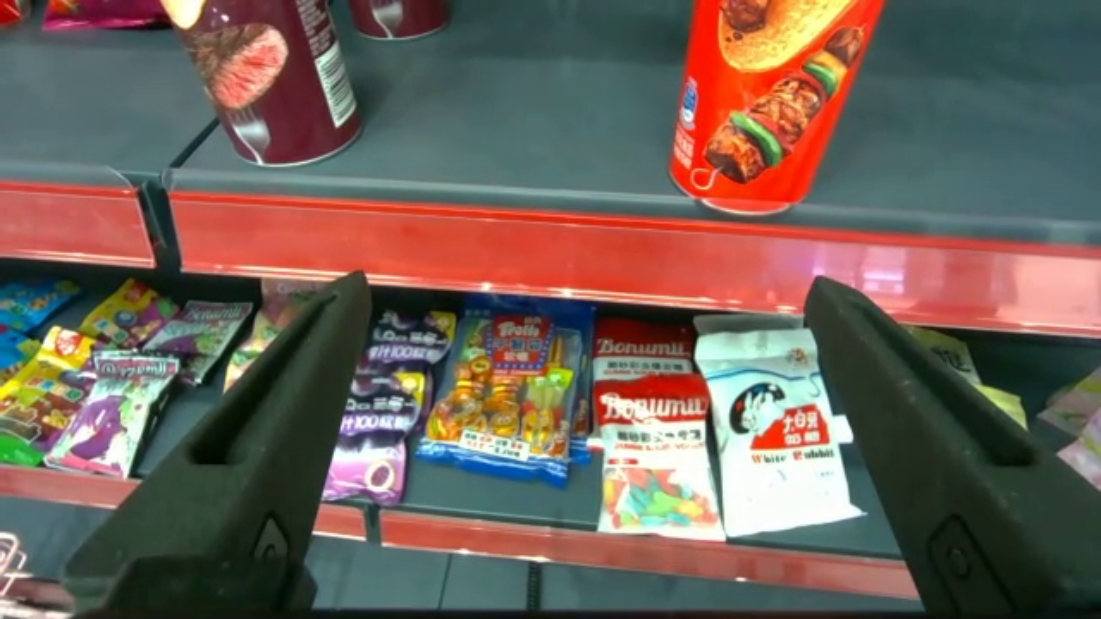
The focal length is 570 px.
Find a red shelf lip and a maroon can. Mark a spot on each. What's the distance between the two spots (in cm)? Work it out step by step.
Red shelf lip: pixel (706, 559), depth ≈ 56.8 cm
Maroon can: pixel (262, 43), depth ≈ 23.8 cm
Offset in the image plane ≈ 45.1 cm
Depth offset = 56.8 − 23.8 = 33.0 cm
Distance = √(offset in the image plane² + depth offset²) = √(45.1² + 33.0²) = 55.9 cm
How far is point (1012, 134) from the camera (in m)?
0.29
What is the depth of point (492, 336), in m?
0.66
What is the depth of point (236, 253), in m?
0.28
